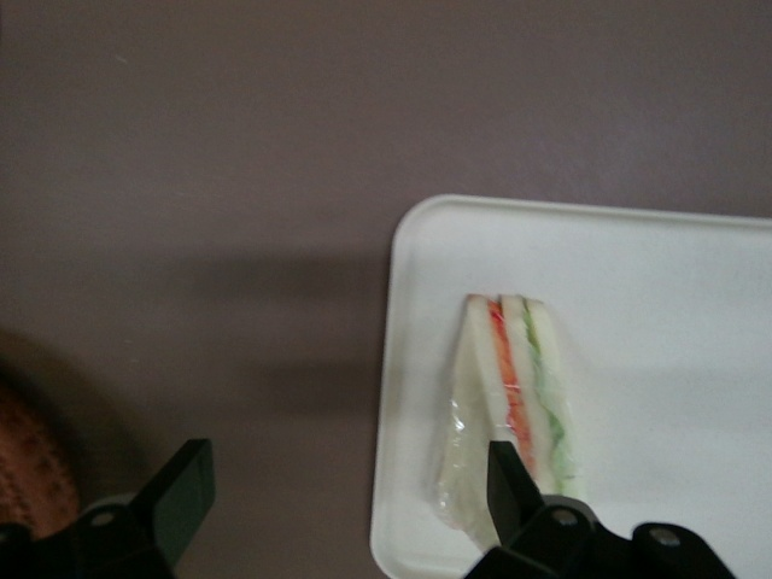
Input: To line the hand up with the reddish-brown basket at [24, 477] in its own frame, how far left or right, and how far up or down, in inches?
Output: You'd move 8.2 in left and 3.0 in down.
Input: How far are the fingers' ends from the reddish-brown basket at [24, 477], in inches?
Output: 9.7 in.
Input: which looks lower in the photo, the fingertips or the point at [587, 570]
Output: The point at [587, 570] is lower in the photo.
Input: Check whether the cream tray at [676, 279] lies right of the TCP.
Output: yes
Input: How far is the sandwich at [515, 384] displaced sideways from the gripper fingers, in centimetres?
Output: 8.4 cm right.
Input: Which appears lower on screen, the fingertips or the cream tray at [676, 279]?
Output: The fingertips are lower in the picture.
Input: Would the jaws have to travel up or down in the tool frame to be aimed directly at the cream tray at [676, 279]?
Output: The gripper should go up.
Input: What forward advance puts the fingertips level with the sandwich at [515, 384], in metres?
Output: Still 0.100 m.
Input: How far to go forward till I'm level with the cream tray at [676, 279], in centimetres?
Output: 12.4 cm from the fingertips.
